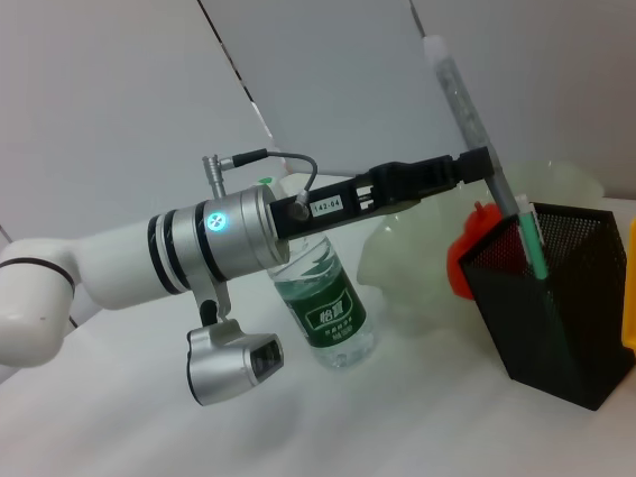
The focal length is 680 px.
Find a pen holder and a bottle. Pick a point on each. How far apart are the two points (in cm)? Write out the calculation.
Pen holder: at (555, 327), depth ≈ 41.2 cm
Bottle: at (314, 285), depth ≈ 55.7 cm
Gap in the image plane ≈ 14.7 cm
Depth gap = 55.7 - 41.2 = 14.5 cm
Straight-line distance = sqrt(gap in the image plane^2 + depth gap^2) = sqrt(14.7^2 + 14.5^2) = 20.6 cm
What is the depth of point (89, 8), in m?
0.920
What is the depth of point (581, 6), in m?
0.554
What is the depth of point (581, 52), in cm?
57.9
